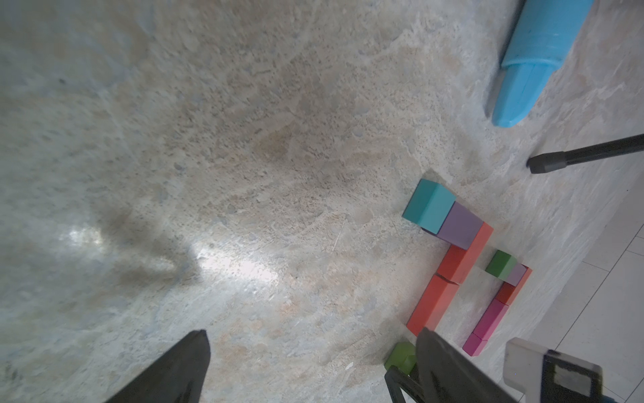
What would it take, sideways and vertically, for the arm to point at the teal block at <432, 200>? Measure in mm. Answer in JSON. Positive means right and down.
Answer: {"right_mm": 82, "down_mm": -24}
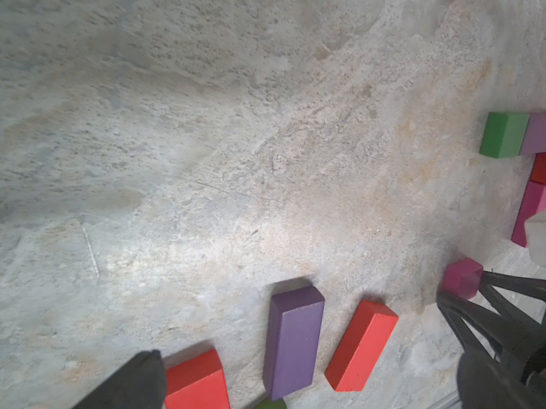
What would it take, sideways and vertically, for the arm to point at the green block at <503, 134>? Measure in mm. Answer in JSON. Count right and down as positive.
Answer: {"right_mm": 135, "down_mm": -15}
